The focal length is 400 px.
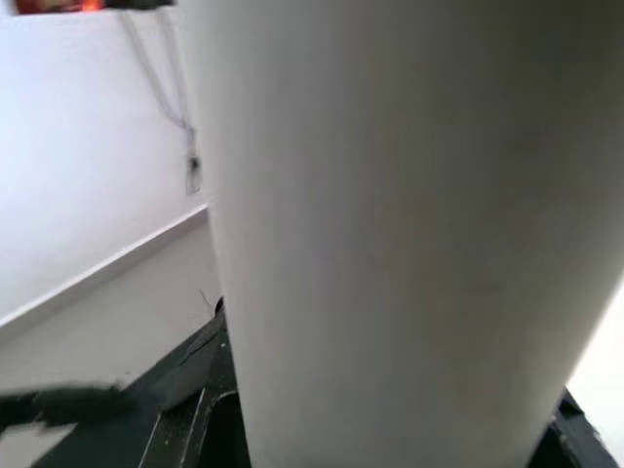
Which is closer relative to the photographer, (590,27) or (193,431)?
(590,27)

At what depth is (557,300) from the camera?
0.168 ft

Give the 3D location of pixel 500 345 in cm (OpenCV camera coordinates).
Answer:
(2.5, 1.6, 5.3)

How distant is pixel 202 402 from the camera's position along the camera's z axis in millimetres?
61

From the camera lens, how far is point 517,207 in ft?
0.145

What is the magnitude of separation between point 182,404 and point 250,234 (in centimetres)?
3.0

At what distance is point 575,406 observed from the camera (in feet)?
0.216

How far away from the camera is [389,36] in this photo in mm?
38

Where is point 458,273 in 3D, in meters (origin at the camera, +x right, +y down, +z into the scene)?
(0.017, 0.005, 0.048)

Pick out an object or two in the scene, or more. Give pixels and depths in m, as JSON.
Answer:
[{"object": "tube", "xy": [409, 234], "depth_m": 0.046}]

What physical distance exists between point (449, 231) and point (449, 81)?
16mm

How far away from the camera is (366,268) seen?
4.9 centimetres

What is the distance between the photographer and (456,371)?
55mm

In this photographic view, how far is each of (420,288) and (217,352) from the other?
0.038 meters

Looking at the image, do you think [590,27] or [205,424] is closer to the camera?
[590,27]

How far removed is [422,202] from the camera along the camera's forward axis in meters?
0.044
